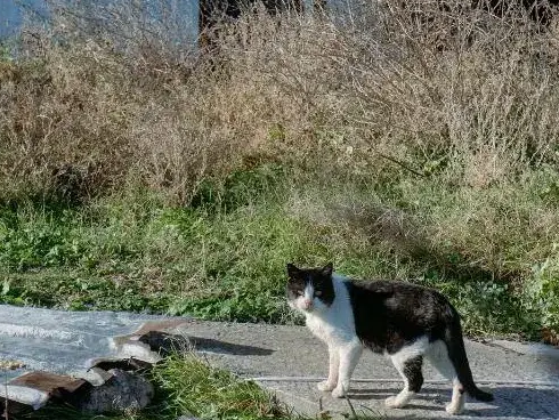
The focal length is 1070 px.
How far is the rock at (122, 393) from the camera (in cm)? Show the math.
Edge pixels: (87, 392), (154, 391)
Physical size ≈ 29.3 cm
Size in pixels = √((154 − 87)² + (392 − 391)²) = 67 px
Distance from the camera = focal length × physical size ÷ size in pixels = 1070 × 29.3 ÷ 67 = 467.9 cm
